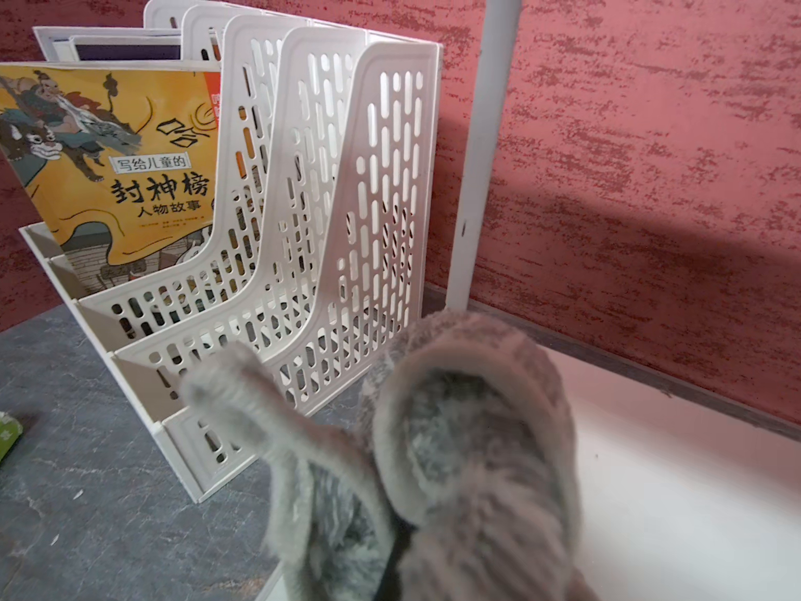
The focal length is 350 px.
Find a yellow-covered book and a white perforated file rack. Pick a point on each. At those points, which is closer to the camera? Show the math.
Yellow-covered book: pixel (106, 137), depth ≈ 28.7 cm
White perforated file rack: pixel (304, 278), depth ≈ 35.9 cm
Compare the depths: 28.7 < 35.9
Closer: yellow-covered book
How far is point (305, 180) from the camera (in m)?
0.309
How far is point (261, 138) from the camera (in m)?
0.342
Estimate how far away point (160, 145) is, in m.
0.308
